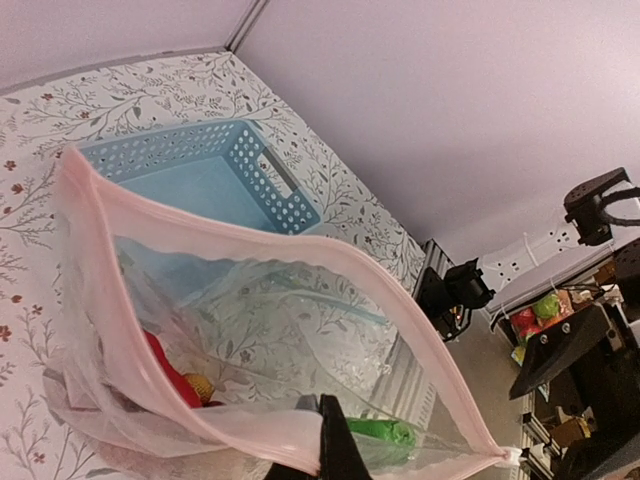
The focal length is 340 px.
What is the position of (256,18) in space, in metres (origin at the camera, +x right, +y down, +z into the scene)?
(-0.155, -0.556, 0.745)

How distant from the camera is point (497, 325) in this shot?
842 millimetres

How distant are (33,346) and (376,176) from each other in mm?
774

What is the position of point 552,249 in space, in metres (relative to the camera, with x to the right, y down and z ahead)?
(0.394, 0.023, 0.478)

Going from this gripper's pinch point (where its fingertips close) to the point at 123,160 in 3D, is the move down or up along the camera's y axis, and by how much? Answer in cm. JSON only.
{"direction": "up", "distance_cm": 14.4}

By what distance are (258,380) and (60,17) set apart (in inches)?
22.99

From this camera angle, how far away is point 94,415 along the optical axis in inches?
9.47

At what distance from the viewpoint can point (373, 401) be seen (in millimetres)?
458

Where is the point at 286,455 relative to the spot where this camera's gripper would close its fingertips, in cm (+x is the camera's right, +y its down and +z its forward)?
(-0.7, -0.5, -3.2)

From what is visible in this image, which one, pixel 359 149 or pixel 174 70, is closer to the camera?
pixel 174 70

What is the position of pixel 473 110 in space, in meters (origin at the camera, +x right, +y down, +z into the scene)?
(0.340, -0.272, 0.656)

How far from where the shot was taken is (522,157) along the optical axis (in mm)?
653

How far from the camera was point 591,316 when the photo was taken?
15.8 cm

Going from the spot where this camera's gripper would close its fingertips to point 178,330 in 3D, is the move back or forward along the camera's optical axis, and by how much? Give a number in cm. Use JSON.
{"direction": "forward", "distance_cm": 24.3}

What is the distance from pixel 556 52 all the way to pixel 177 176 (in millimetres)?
754

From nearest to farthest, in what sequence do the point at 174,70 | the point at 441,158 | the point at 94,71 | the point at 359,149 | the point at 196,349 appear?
1. the point at 196,349
2. the point at 94,71
3. the point at 174,70
4. the point at 441,158
5. the point at 359,149

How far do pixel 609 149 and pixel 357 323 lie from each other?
2.188 ft

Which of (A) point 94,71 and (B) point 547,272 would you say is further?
(B) point 547,272

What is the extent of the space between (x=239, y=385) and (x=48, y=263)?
250 millimetres

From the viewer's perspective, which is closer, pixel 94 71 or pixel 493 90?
pixel 94 71

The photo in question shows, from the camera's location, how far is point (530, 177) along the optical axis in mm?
664

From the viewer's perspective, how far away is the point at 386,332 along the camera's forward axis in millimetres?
543

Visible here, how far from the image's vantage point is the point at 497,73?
1.945 feet

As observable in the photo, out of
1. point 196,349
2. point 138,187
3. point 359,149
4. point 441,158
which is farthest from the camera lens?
point 359,149

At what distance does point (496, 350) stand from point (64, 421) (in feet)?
2.966

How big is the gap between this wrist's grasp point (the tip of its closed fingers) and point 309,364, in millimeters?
347

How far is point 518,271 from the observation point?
523 millimetres
